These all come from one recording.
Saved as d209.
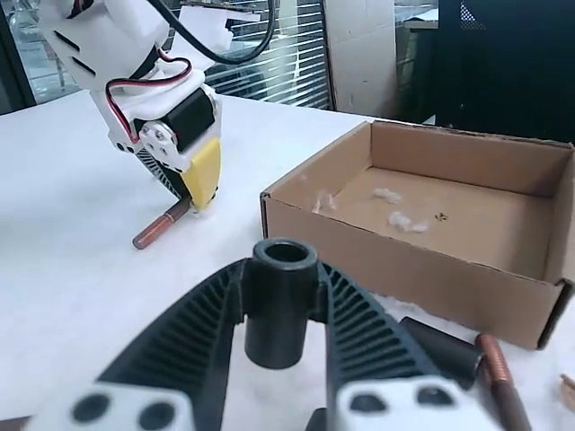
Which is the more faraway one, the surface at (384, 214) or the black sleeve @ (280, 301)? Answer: the surface at (384, 214)
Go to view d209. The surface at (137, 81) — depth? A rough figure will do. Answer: 11 inches
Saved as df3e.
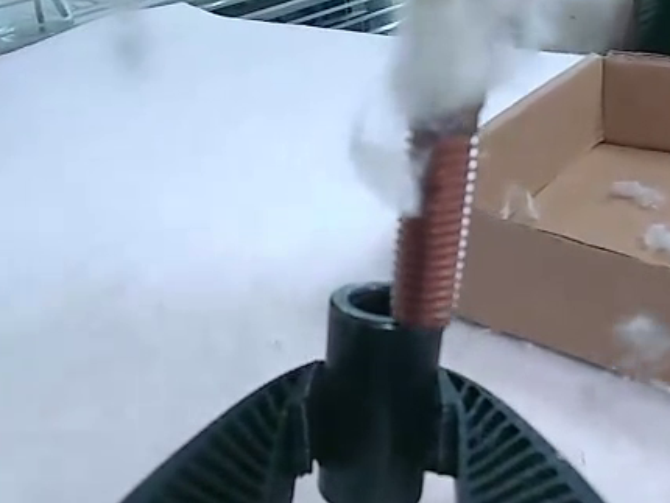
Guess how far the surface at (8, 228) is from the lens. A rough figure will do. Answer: 14 inches
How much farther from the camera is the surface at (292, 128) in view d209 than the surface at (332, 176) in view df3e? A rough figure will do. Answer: 5 inches
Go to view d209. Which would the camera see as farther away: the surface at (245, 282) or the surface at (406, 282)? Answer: the surface at (406, 282)
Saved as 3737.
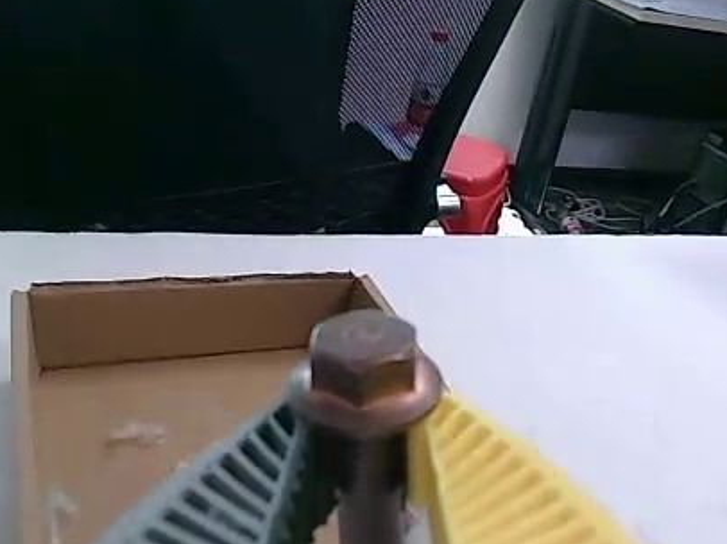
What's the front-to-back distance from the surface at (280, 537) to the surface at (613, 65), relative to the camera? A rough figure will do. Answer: 83 inches
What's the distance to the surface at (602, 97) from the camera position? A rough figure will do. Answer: 88 inches
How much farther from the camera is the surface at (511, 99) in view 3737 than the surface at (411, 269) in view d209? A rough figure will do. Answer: 85 inches
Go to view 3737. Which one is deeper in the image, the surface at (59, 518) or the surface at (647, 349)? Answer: the surface at (647, 349)
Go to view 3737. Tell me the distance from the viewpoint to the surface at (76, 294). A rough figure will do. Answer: 14 inches
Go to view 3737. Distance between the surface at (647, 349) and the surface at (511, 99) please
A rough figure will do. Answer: 78 inches
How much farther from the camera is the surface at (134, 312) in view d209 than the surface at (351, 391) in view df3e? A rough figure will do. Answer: 4 inches
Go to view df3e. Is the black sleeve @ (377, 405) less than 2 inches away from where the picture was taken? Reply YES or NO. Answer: NO
